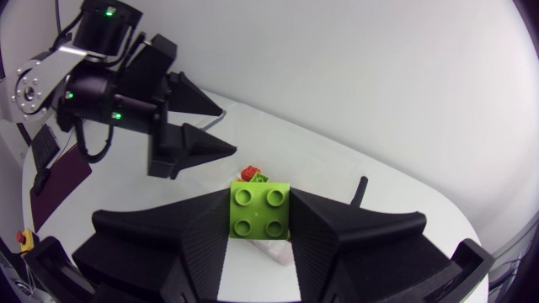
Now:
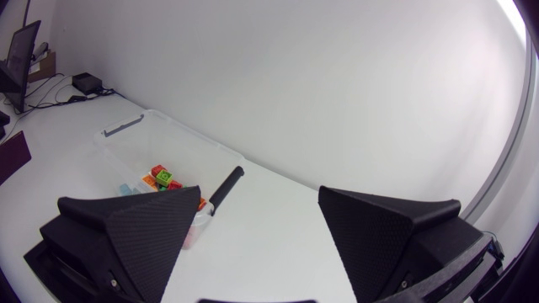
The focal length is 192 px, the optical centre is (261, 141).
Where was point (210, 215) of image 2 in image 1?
hidden
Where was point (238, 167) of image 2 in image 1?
[365, 178]
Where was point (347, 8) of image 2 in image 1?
out of view
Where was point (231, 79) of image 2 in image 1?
[322, 54]
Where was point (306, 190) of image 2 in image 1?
[407, 179]
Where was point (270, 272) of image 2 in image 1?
hidden
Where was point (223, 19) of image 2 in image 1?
out of view
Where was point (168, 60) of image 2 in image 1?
[238, 38]
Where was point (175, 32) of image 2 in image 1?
[240, 6]
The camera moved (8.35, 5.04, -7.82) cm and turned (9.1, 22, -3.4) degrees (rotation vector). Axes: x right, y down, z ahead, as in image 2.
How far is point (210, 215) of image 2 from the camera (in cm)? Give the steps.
Match in image 1: hidden, so can't triangulate
Depth by eye ~ 25.2 cm
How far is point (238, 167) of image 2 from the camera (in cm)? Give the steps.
Match in image 1: (365, 178)
Lens distortion: too large to triangulate
Depth by eye ~ 33.8 cm
